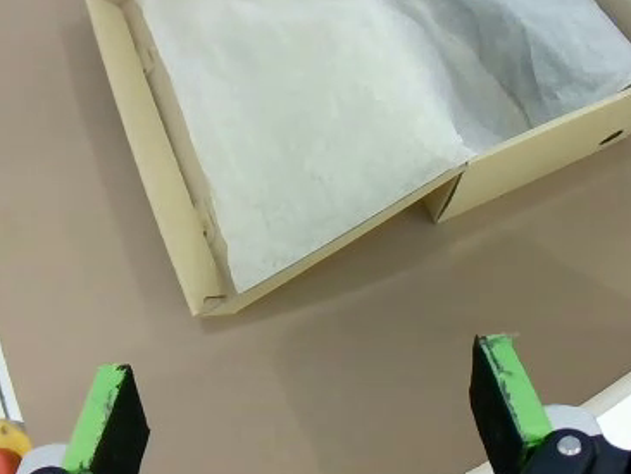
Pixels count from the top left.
From where this photo was taken, how far away is point <512, 133>? (Unit: cm) Format: JSON
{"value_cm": 52.4}
Please report the distance between the lens and point <630, 123>. (Unit: cm) Format: JSON
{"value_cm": 47.4}
Depth to point <6, 309>, please. (Unit: cm) Format: JSON
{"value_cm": 47.6}
